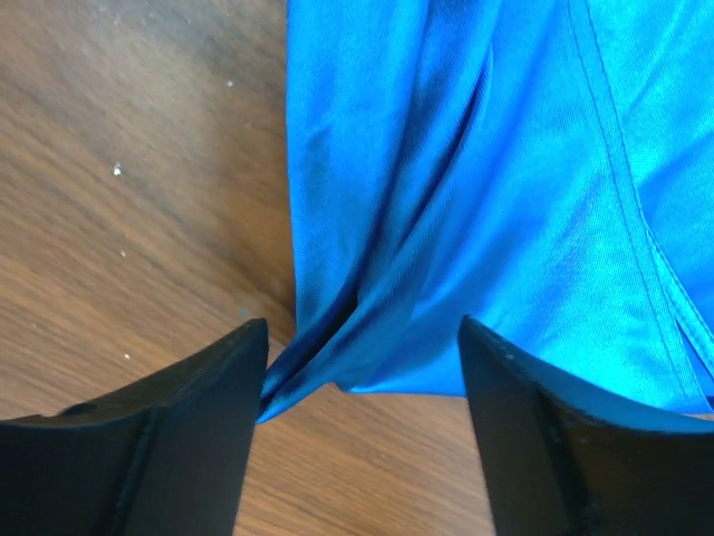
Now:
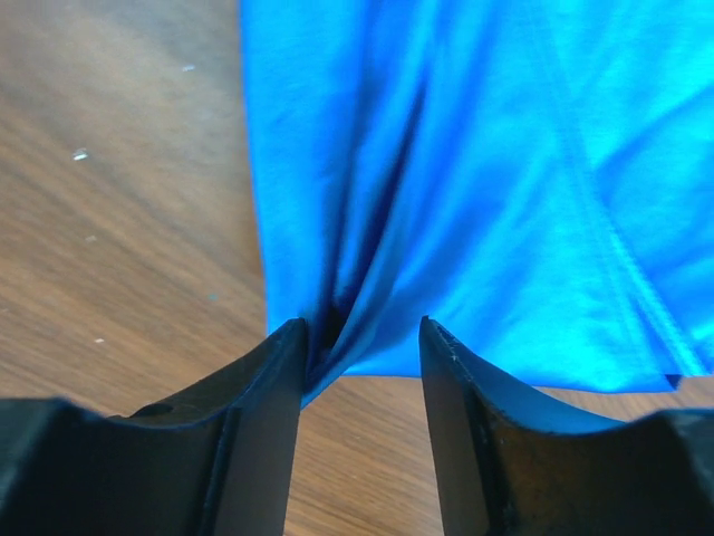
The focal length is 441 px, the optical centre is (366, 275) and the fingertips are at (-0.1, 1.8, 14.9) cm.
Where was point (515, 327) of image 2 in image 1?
[552, 345]
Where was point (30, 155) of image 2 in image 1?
[65, 169]
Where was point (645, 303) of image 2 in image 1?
[685, 323]
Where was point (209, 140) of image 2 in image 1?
[249, 156]
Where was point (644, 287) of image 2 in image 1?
[685, 306]
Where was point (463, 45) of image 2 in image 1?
[515, 60]
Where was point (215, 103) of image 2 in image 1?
[256, 119]
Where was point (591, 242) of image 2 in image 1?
[634, 260]
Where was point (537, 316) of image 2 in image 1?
[574, 334]
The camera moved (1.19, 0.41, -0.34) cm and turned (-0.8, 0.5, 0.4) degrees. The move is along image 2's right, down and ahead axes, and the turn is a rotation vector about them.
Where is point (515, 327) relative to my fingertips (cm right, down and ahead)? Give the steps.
Same point in image 1: (552, 345)
Lens distortion: small
Corrected for the turn = (552, 345) rotated by (0.8, -0.5, -0.4) degrees = (548, 337)
Disparity in x = 548 − 515 = 33 px
Pixels from centre = 548 − 366 = 182 px
Depth = (focal length × move right − pixels from centre × move ahead) ÷ disparity = (441 × 1.19 − 182 × (-0.34)) ÷ 33 = (524.79 − (-61.88)) ÷ 33 = 586.67 ÷ 33 = 17.8 cm
Right of the camera = (x − centre x) × depth ÷ focal length = (515 − 366) × 17.8 ÷ 441 = 6.0 cm
Down from the camera = (y − centre y) × depth ÷ focal length = (327 − 275) × 17.8 ÷ 441 = 2.1 cm
Offset = (right, down, depth) − fingertips = (6.0, 2.1, 17.8) − (-0.1, 1.8, 14.9) = (6.1, 0.3, 2.9) cm
Would closing now pinch that exact spot? no
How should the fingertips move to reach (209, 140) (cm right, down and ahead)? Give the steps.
Same point in image 1: (249, 156)
Lens distortion: small
Corrected for the turn = (249, 156) rotated by (0.8, -0.5, -0.4) degrees = (244, 150)
Disparity in x = 244 − 209 = 35 px
Pixels from centre = 244 − 366 = -122 px
Depth = (focal length × move right − pixels from centre × move ahead) ÷ disparity = (441 × 1.19 − (-122) × (-0.34)) ÷ 35 = (524.79 − 41.48) ÷ 35 = 483.31 ÷ 35 = 13.8 cm
Right of the camera = (x − centre x) × depth ÷ focal length = (209 − 366) × 13.8 ÷ 441 = -4.9 cm
Down from the camera = (y − centre y) × depth ÷ focal length = (140 − 275) × 13.8 ÷ 441 = -4.2 cm
Offset = (right, down, depth) − fingertips = (-4.9, -4.2, 13.8) − (-0.1, 1.8, 14.9) = (-4.8, -6.0, -1.1) cm
Would closing now pinch that exact spot? no
